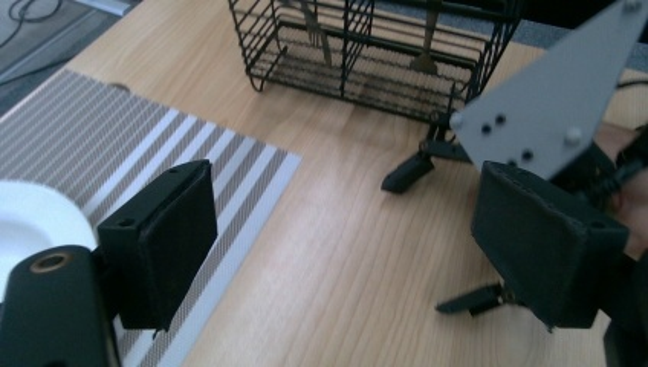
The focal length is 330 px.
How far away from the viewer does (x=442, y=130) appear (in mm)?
255

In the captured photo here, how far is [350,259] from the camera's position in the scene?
252 millimetres

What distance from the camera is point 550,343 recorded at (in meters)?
0.218

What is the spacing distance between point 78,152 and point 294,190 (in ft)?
0.691

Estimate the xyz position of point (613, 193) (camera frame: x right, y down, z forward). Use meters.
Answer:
(0.143, 0.005, 0.163)

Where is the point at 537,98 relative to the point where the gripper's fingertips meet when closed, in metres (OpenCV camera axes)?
(0.086, -0.040, 0.036)

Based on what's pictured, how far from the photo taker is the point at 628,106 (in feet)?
1.026

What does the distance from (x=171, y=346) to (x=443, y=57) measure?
342 mm

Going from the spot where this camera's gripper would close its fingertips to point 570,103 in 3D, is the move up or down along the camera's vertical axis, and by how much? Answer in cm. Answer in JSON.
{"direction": "up", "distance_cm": 3.6}

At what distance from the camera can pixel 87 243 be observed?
225mm

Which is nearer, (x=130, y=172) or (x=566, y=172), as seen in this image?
(x=566, y=172)

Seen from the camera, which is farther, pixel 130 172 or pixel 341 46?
pixel 341 46

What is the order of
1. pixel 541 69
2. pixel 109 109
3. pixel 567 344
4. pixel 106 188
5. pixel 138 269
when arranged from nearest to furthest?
pixel 138 269 < pixel 541 69 < pixel 567 344 < pixel 106 188 < pixel 109 109

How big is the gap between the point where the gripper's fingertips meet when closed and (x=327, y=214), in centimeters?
16.1

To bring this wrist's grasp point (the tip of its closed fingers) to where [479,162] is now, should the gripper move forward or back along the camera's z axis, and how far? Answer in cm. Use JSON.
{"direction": "forward", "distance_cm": 4.8}

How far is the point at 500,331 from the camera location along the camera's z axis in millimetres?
223

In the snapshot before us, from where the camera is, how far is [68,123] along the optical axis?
1.078 ft

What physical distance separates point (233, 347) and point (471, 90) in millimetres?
282

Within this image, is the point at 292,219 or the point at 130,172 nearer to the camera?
the point at 292,219

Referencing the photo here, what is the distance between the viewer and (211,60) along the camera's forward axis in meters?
0.368

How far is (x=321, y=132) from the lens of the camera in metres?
0.313

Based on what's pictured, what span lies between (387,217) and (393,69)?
0.551 feet

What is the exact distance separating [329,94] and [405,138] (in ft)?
0.266

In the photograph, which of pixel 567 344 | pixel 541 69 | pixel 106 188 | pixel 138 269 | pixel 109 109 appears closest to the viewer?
pixel 138 269

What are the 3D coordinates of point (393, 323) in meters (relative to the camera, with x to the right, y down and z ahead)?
(0.048, 0.096, 0.229)

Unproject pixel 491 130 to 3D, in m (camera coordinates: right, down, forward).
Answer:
(0.080, -0.025, 0.158)

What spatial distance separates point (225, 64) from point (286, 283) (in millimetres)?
250
